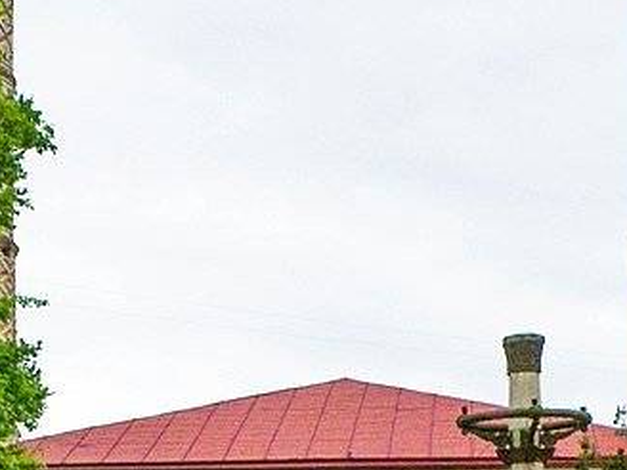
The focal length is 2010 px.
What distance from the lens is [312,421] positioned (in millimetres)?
27721

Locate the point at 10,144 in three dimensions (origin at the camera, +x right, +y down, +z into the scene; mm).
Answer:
(-2925, -877, 19352)

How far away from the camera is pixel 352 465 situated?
25.1 metres

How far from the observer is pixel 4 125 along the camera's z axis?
19.4 metres

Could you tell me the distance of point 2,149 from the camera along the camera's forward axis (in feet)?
62.9

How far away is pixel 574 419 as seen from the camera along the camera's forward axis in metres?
17.2

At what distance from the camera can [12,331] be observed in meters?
31.1

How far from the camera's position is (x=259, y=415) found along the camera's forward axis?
92.7 ft

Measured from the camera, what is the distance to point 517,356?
58.1 ft

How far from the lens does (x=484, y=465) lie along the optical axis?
2476cm
